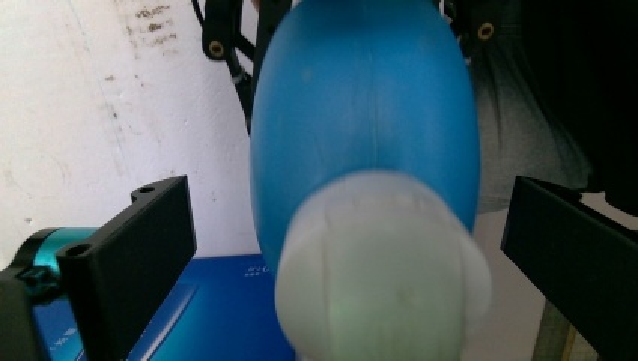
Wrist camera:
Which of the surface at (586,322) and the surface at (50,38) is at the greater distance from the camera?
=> the surface at (50,38)
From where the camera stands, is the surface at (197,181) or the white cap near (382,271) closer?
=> the white cap near (382,271)
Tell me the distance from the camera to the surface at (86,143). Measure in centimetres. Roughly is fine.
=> around 30 centimetres
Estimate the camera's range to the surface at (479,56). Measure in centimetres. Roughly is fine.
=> around 41 centimetres
